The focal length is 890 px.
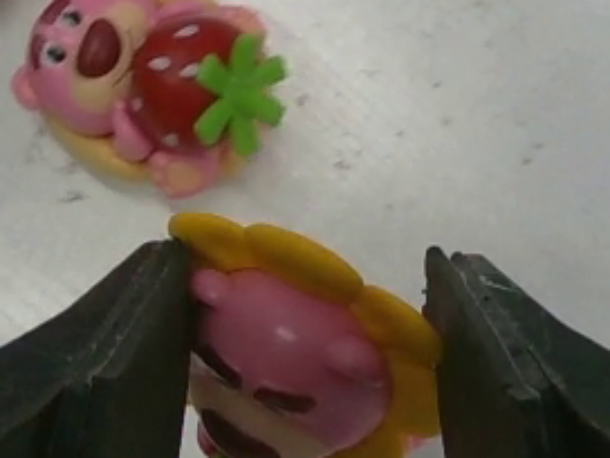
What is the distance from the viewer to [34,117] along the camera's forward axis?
235mm

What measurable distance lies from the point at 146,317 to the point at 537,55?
0.163 m

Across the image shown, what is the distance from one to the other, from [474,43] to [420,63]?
0.016 meters

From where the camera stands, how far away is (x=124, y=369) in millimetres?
98

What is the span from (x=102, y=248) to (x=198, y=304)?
101 mm

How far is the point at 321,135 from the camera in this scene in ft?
0.779

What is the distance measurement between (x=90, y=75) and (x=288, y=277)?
85mm

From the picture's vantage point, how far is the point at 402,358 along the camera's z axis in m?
0.138

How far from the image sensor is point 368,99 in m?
0.238

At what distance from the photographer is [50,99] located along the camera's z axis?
20.5cm

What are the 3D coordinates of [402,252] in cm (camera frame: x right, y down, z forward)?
(2.6, 0.6, 23.8)

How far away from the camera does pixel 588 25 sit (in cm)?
23.9

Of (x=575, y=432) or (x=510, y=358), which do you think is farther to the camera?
(x=510, y=358)

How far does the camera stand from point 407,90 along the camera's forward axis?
23.8 cm

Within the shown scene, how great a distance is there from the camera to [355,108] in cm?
23.8

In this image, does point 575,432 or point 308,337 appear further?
point 308,337

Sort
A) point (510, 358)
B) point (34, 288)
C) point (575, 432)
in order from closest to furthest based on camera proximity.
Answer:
point (575, 432) → point (510, 358) → point (34, 288)

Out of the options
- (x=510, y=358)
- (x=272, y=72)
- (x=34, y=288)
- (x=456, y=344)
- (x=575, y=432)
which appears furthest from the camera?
(x=34, y=288)

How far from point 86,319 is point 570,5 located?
7.11 inches

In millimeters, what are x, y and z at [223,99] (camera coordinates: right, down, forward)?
(-17, -27, 185)

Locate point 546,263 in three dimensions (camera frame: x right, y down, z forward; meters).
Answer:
(0.065, 0.009, 0.239)

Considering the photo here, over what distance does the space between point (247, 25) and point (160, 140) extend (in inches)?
1.35

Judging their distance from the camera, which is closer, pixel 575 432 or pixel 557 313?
pixel 575 432
